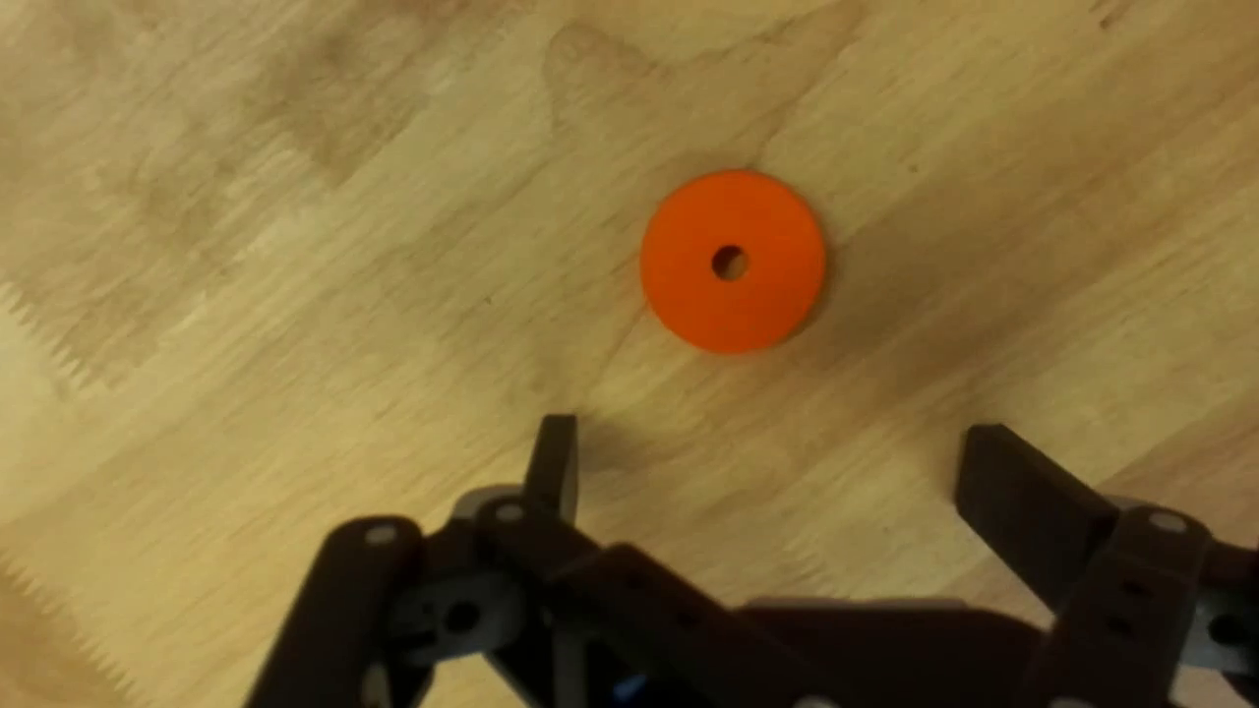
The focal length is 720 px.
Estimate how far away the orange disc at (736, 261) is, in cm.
14.9
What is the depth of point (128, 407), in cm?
17.1
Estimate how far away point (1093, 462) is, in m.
0.158
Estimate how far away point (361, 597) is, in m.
0.094
